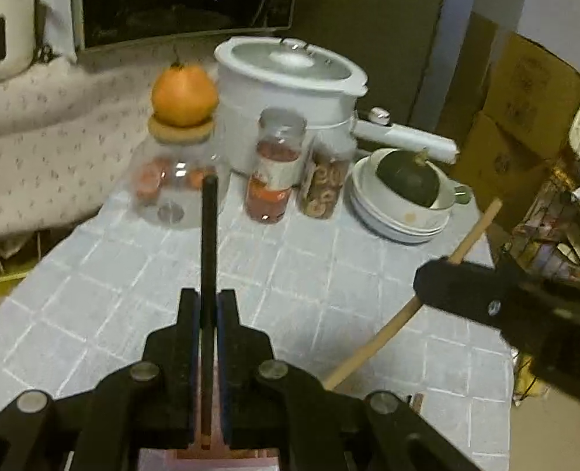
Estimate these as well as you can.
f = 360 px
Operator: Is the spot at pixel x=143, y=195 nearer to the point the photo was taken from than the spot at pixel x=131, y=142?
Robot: Yes
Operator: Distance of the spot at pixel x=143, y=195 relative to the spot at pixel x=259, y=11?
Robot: 0.428 metres
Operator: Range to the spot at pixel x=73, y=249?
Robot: 0.376 metres
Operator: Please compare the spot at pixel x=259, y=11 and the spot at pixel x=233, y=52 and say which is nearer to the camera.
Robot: The spot at pixel x=233, y=52
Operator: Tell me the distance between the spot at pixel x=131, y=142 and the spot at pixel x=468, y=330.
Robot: 0.635 metres
